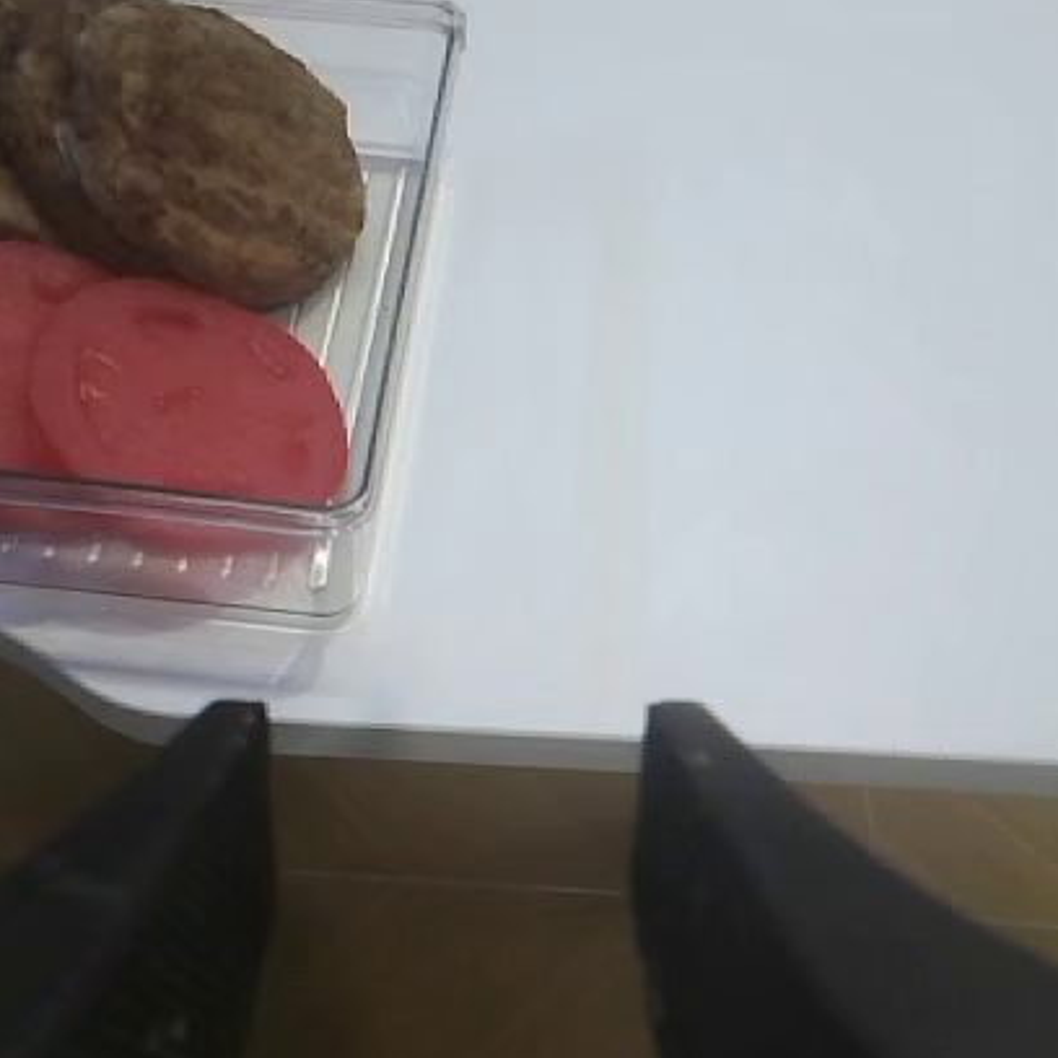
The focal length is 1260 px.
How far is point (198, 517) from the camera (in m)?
0.27
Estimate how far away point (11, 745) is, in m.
1.22
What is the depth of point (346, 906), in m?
1.14
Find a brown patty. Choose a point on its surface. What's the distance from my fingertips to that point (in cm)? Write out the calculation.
Where the fingertips would meet: at (456, 793), depth ≈ 12.2 cm
Brown patty: at (208, 146), depth ≈ 34.6 cm
Forward = object depth - fingertip depth = 34.6 - 12.2 = 22.4 cm
Right of the fingertips ≈ -6.8 cm
Down from the fingertips ≈ -13.1 cm
Straight-line distance = sqrt(forward^2 + right^2 + down^2) = sqrt(22.4^2 + (-6.8)^2 + (-13.1)^2) = 26.8 cm
